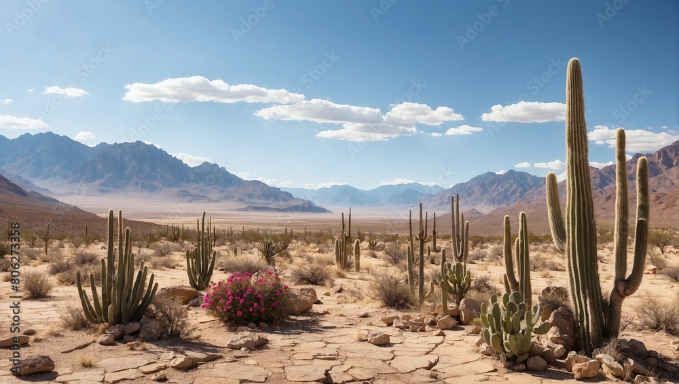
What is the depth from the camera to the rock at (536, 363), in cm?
694.9
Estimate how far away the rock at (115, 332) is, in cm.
838.7
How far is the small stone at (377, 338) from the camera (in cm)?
855.5
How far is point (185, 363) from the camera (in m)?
6.904
